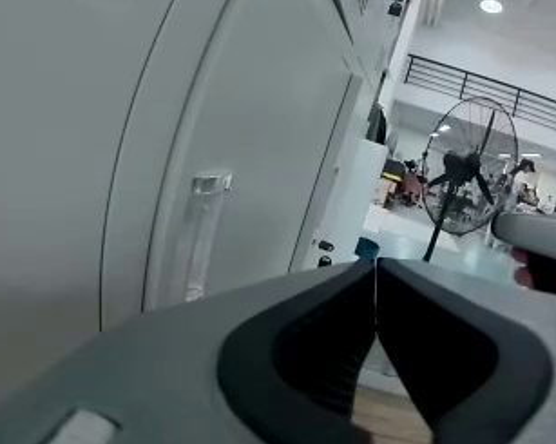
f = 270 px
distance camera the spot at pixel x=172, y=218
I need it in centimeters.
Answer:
17.0
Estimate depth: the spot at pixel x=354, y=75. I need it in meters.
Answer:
0.359
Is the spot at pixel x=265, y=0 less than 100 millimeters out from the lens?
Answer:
No
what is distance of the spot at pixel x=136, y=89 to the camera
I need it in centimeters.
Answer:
11.1
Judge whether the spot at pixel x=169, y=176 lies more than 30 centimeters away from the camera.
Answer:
No
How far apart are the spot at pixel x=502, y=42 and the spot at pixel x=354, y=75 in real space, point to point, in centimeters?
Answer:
628.0
